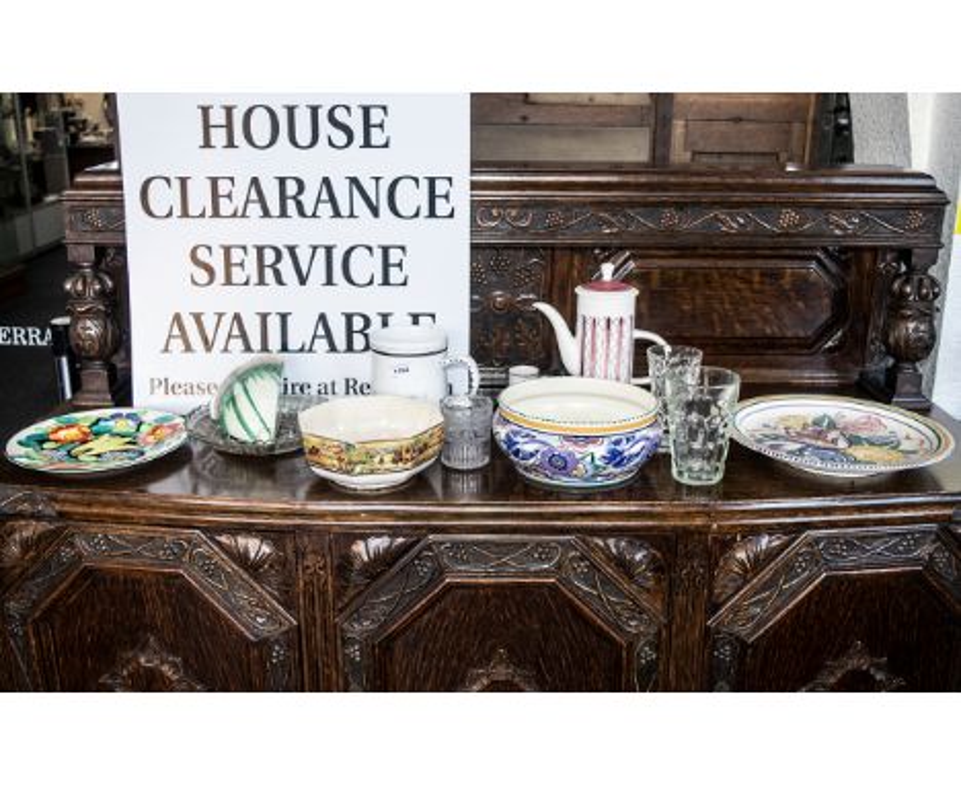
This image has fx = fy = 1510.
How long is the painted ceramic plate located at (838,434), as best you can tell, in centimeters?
roughly 33.5 cm
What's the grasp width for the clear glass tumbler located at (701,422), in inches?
roughly 3.5 in
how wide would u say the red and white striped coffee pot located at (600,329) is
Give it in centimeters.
roughly 17.3 cm
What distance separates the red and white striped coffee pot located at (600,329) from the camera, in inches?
roughly 90.9 in
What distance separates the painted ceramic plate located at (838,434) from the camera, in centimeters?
roughly 228.9 cm
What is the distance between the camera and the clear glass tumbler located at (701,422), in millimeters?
roughly 2167 mm
